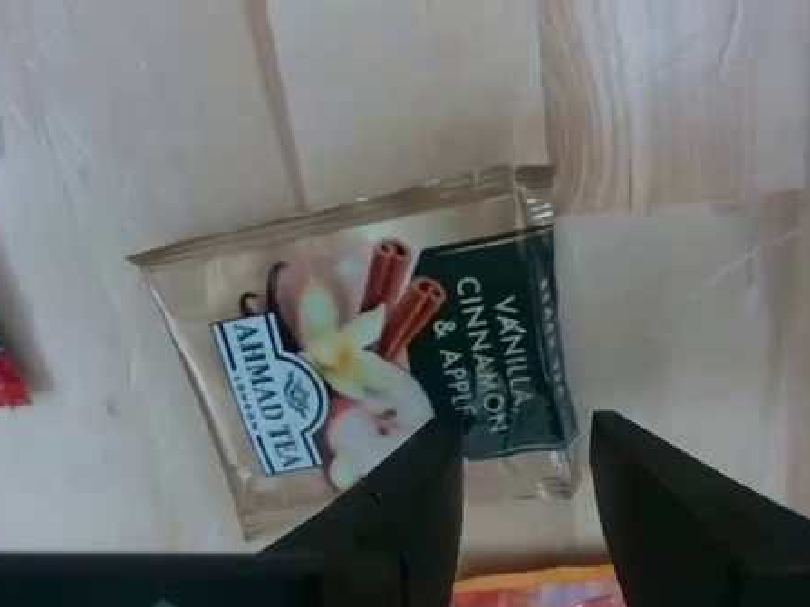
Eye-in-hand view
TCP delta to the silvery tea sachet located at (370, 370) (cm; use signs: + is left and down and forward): [+3.0, -1.0, +0.5]
